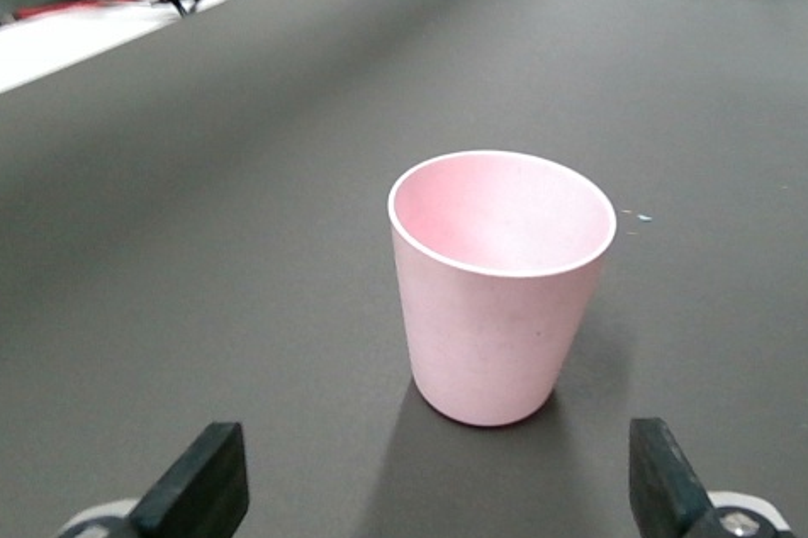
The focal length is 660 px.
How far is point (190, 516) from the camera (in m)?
0.122
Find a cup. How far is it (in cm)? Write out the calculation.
Pixel: (501, 233)
Edge pixels: (502, 151), (502, 425)
Span in pixels = 425 - 151 = 274 px
True span ~ 10.1 cm
Depth = focal length * true span / span in pixels = 660 * 10.1 / 274 = 24.3 cm
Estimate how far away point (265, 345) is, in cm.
27.1
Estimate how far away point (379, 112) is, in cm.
46.4
